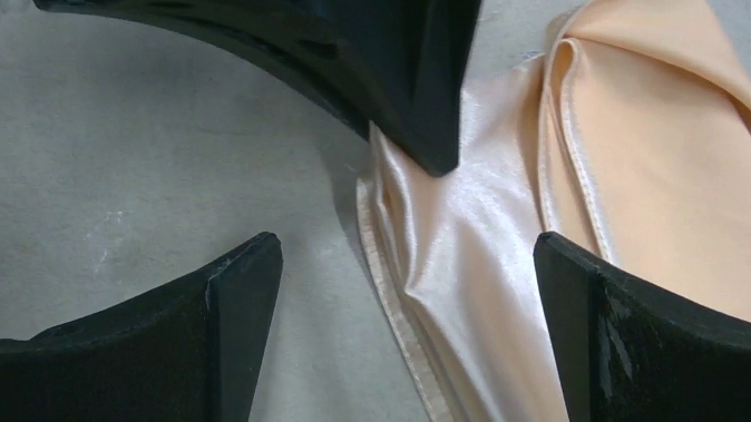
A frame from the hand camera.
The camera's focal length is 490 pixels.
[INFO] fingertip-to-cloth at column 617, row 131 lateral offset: right by 3.3in
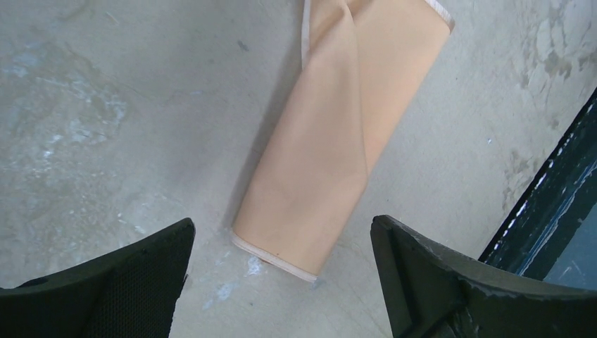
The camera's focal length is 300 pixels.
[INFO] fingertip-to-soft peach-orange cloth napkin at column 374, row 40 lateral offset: right by 2.6in
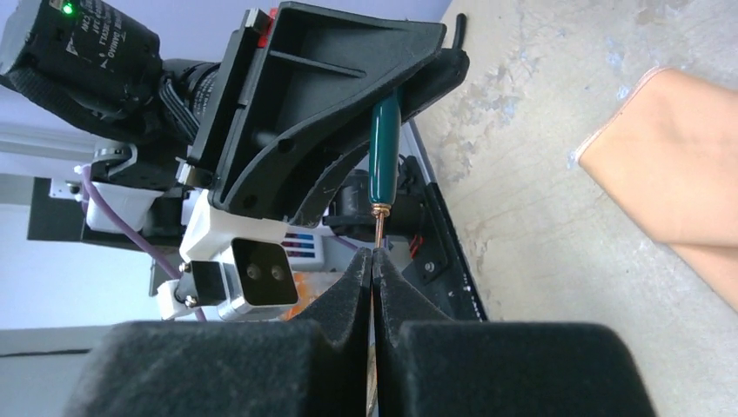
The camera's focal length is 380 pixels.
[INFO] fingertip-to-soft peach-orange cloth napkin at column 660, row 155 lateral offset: right by 8.1in
